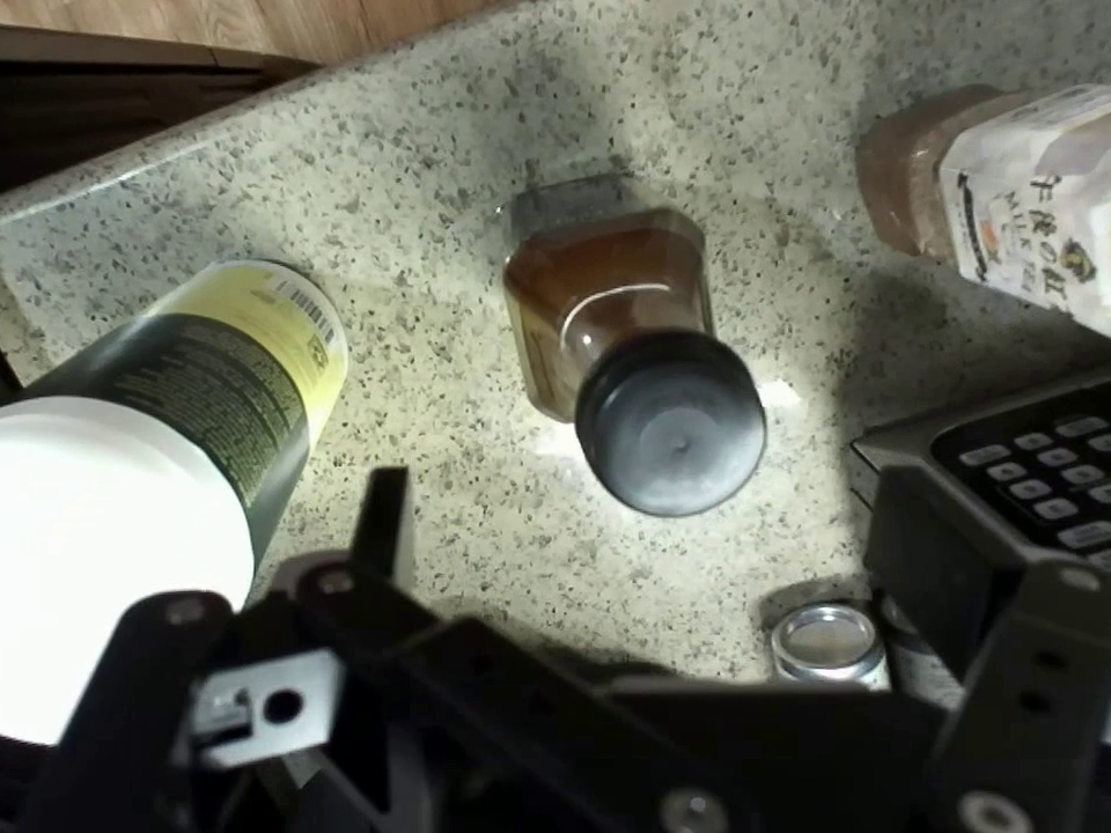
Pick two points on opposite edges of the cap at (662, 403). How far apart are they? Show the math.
Physical size: about 4.3 cm
Opposite edges: (637, 338), (704, 509)
Size in pixels = sqrt((704 - 637)^2 + (509 - 338)^2) = 184 px
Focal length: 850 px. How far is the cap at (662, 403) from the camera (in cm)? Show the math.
Distance from the camera = focal length * physical size / size in pixels = 850 * 4.3 / 184 = 19.9 cm
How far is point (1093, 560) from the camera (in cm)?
26.9
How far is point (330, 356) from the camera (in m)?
0.351
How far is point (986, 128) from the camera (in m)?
0.280
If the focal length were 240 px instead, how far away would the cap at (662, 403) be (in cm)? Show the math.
Distance from the camera = focal length * physical size / size in pixels = 240 * 4.3 / 184 = 5.6 cm
